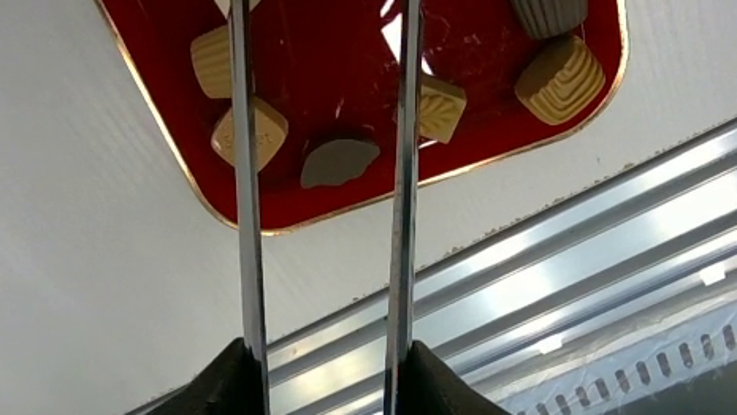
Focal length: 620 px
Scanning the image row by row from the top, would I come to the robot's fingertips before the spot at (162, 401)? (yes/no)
Yes.

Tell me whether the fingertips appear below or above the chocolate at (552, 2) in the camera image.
Below.

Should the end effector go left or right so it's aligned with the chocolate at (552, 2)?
Right.

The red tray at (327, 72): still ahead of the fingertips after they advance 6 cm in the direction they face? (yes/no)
Yes.

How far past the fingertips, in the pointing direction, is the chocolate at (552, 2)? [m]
~0.125 m.

